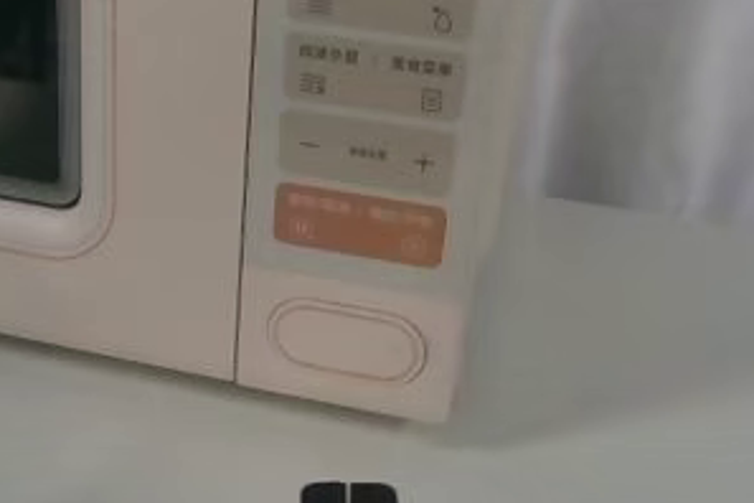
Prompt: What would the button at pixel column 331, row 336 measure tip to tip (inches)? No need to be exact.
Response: 2 inches.

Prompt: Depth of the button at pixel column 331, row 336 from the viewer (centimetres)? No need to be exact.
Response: 36 centimetres.

